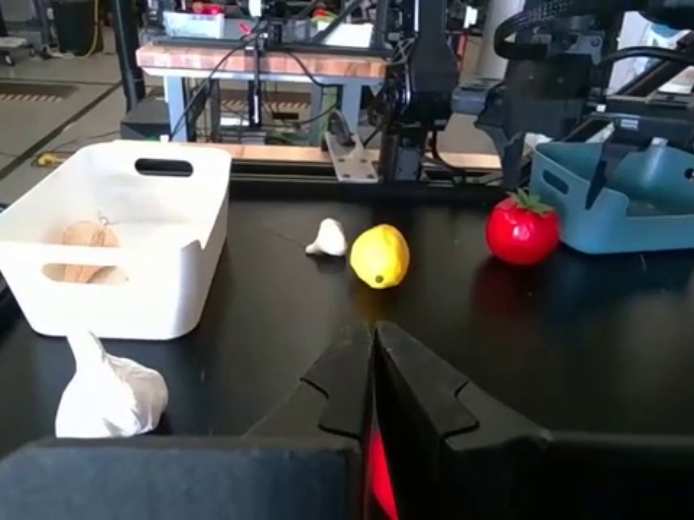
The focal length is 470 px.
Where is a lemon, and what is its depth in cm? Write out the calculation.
Pixel: (379, 257)
Endpoints: (379, 226), (379, 288)
Size in pixels = 288 - 226 = 62 px
True size ≈ 5.5 cm
Distance = focal length * true size / size in pixels = 470 * 5.5 / 62 = 41.7 cm
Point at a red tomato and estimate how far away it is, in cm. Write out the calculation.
Pixel: (524, 224)
Endpoints: (491, 214), (556, 246)
Size in pixels = sqrt((556 - 491)^2 + (246 - 214)^2) = 72 px
True size ≈ 6.7 cm
Distance = focal length * true size / size in pixels = 470 * 6.7 / 72 = 43.7 cm
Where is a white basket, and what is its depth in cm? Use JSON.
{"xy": [164, 211], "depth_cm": 47.8}
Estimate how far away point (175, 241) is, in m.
0.457
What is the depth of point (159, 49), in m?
1.464
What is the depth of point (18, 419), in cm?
28.0
